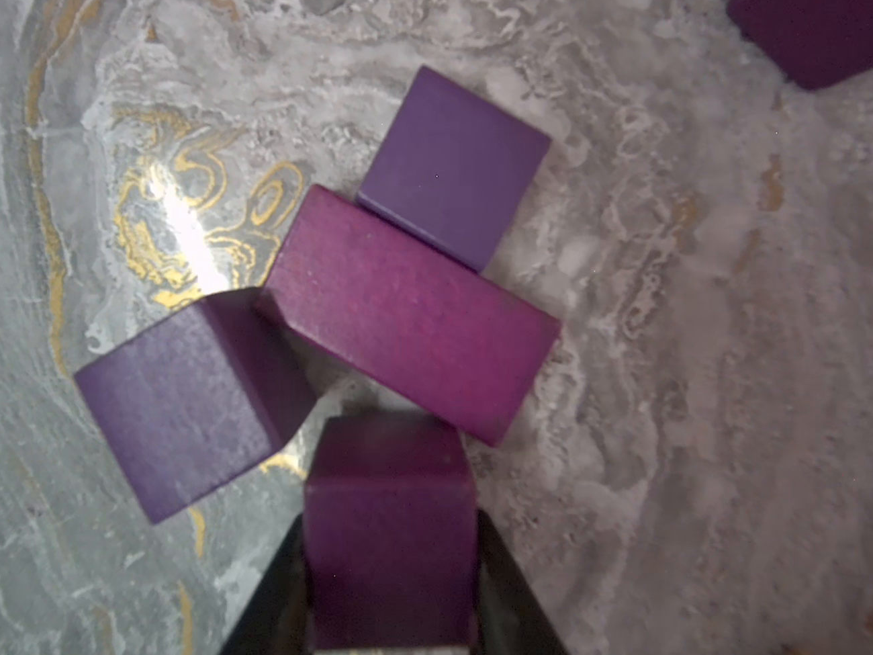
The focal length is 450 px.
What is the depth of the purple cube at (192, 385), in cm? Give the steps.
Actual size ≈ 3.0 cm
Opposite edges: (157, 323), (241, 473)
Size in pixels = √((241 - 157)² + (473 - 323)²) = 172 px
Distance from the camera = focal length · actual size / size in pixels = 450 · 3.0 / 172 = 7.8 cm
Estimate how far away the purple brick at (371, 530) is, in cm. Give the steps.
Actual size ≈ 3.0 cm
Opposite edges: (303, 532), (476, 529)
Size in pixels = √((476 - 303)² + (532 - 529)²) = 173 px
Distance from the camera = focal length · actual size / size in pixels = 450 · 3.0 / 173 = 7.8 cm
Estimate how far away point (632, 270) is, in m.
0.106
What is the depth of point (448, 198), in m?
0.093
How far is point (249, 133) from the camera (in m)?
0.109
